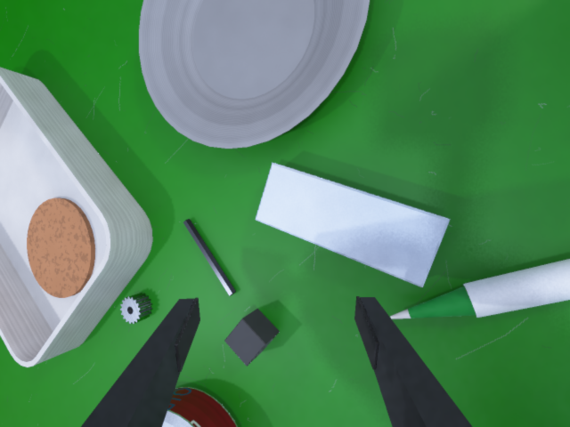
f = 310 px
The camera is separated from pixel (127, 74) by 9.8 inches.
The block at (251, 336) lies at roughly 7.4 inches from the camera.
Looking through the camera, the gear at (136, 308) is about 9.3 inches away.
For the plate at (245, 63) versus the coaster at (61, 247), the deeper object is the coaster.
